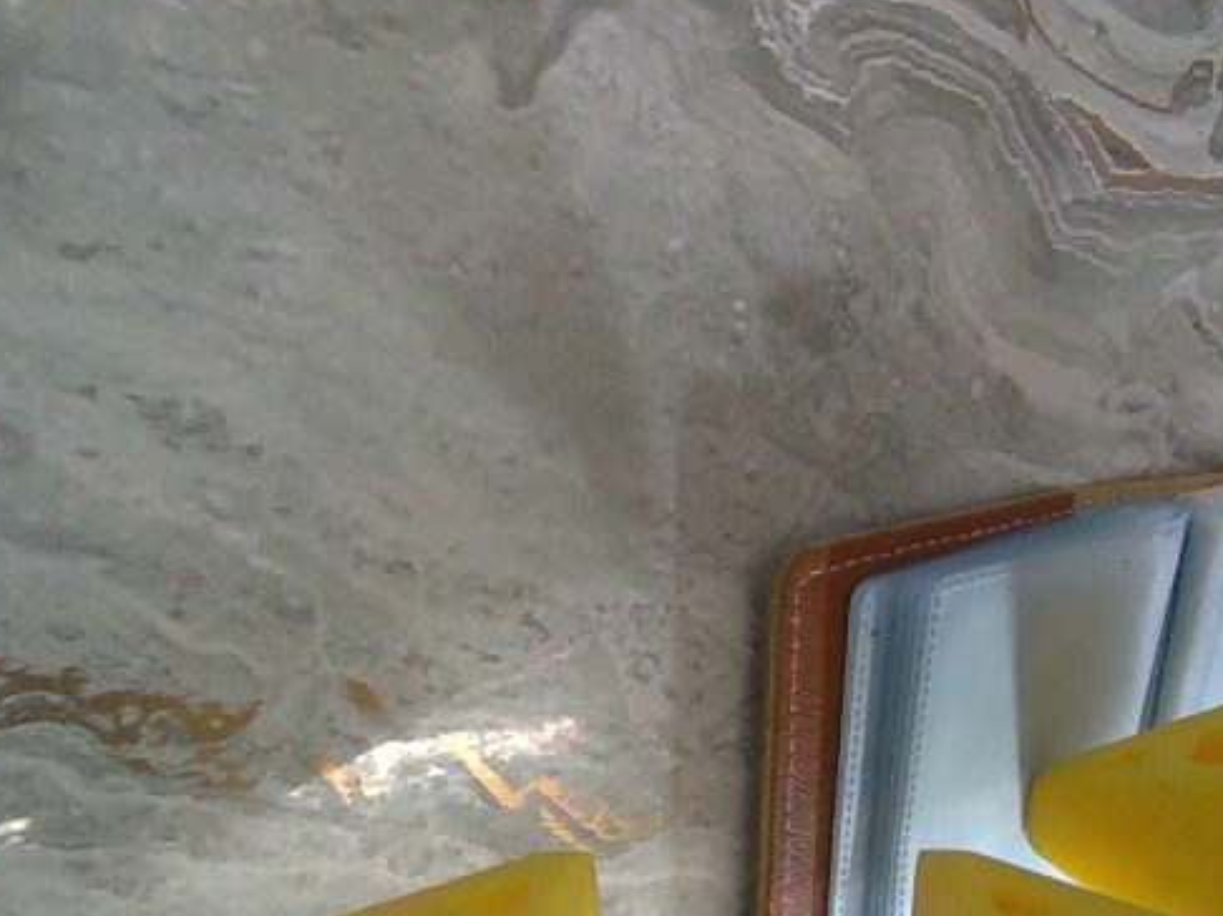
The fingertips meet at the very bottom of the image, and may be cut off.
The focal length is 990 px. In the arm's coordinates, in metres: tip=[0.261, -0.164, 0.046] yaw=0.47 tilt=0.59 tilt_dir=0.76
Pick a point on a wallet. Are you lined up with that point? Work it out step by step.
Wallet: at (957, 653)
Where the gripper would land: (600, 749)
Offset right in the picture ≈ 0.048 m
Offset up in the picture ≈ 0.005 m
Picture right, in the arm's axes = (cos(yaw), sin(yaw)) = (cos(0.47), sin(0.47)) = (0.892, 0.453)
Picture up, in the arm's axes = (-sin(yaw), cos(yaw)) = (-0.453, 0.892)
Move = offset right × picture right + offset up × picture up = 0.048 × (0.892, 0.453) + 0.005 × (-0.453, 0.892) = (0.041, 0.026) m
Goal = tip + move = (0.261, -0.164) + (0.041, 0.026) = (0.302, -0.138) m
Length of the move = √(0.041² + 0.026²) = 0.049 m
Lined up (within 0.02 m)? 0.049 ≥ 0.02, so no
